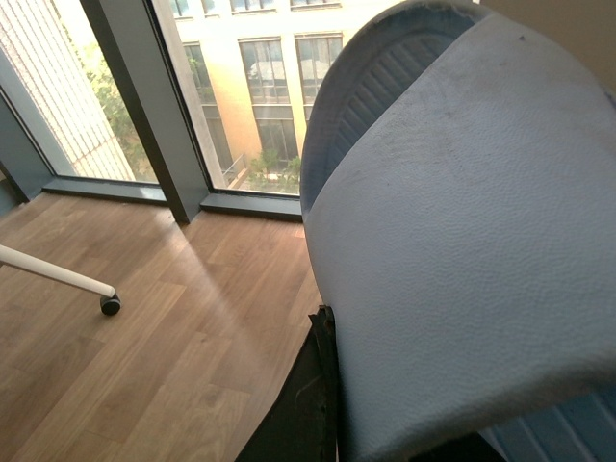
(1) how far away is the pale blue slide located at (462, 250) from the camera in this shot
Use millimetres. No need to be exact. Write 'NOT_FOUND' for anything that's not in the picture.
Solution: 65
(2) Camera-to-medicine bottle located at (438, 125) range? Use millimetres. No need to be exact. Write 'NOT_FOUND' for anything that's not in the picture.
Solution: NOT_FOUND
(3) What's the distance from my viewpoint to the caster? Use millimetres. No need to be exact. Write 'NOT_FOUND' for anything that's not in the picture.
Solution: 1001
